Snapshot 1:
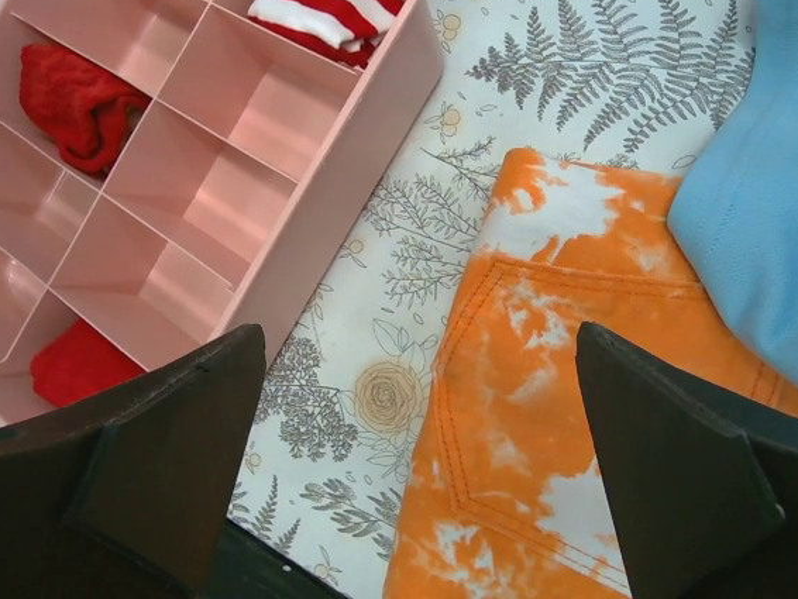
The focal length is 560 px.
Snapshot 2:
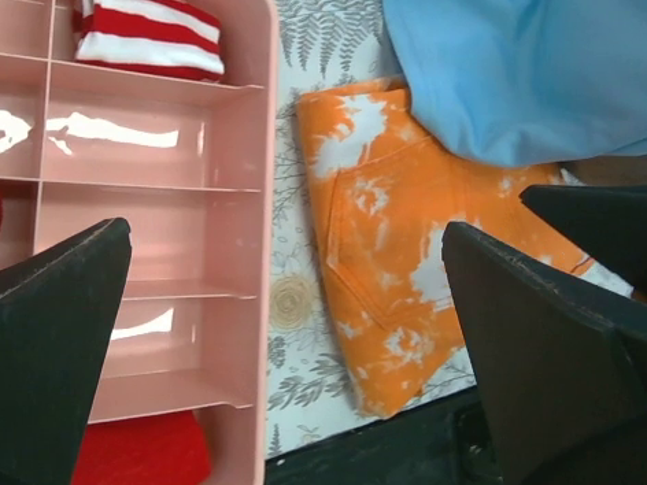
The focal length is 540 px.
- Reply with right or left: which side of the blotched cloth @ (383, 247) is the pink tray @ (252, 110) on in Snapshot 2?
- Left
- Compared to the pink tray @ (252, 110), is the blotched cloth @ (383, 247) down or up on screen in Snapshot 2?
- Down
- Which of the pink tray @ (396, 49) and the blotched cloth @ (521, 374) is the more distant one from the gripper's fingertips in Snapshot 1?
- The pink tray
